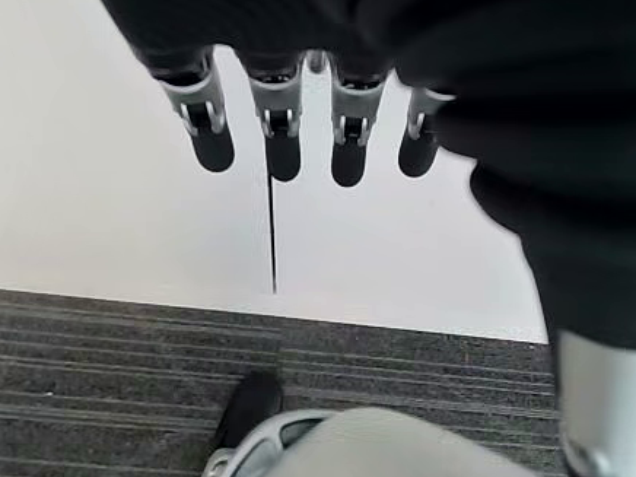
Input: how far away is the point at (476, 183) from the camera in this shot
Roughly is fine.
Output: The range from the camera to the point at (476, 183) is 0.07 m.
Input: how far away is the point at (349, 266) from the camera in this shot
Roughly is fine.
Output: The range from the camera to the point at (349, 266) is 0.44 m.
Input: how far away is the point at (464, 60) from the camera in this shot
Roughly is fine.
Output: The range from the camera to the point at (464, 60) is 0.05 m.
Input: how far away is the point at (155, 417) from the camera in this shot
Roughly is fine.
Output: The range from the camera to the point at (155, 417) is 0.58 m.
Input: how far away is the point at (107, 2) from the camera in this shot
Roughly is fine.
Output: The range from the camera to the point at (107, 2) is 0.07 m.
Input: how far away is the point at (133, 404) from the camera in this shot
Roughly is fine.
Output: The range from the camera to the point at (133, 404) is 0.59 m.
